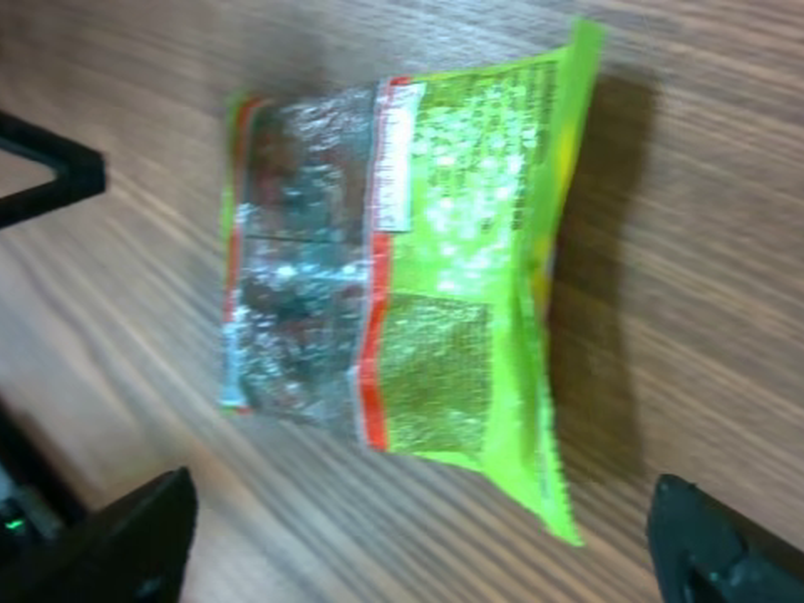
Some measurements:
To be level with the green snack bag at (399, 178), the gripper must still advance 10.3 centimeters.
